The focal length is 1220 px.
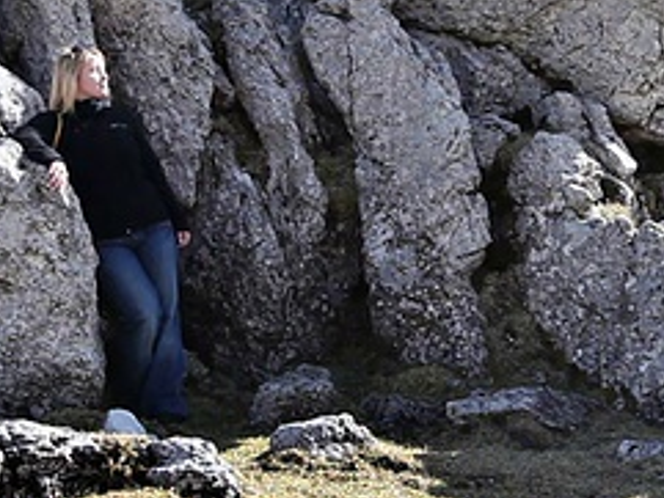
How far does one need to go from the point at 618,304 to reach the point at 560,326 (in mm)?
1025

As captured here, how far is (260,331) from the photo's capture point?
2045 centimetres

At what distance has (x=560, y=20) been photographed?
81.7ft

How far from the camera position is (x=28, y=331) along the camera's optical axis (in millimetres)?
16810

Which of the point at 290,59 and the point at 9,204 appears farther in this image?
the point at 290,59

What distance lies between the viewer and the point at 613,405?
63.1 ft

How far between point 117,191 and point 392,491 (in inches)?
246

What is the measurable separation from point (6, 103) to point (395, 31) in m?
7.67

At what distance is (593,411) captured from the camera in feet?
62.2

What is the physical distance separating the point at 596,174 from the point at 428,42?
484cm

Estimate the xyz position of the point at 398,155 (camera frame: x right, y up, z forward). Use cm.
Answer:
(118, 167, 2156)

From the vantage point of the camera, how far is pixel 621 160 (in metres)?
22.8

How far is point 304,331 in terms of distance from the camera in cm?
2077

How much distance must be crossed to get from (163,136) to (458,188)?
5204 millimetres

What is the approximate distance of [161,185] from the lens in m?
18.3

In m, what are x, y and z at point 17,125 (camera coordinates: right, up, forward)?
(-4.85, 1.92, 18.81)

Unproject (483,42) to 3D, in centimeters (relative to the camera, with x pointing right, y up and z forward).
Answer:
(316, 431, 2507)

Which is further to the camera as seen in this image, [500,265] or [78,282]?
[500,265]

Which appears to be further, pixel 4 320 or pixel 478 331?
pixel 478 331

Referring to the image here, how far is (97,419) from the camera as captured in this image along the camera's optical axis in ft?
53.8

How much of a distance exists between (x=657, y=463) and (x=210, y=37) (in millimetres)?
11511
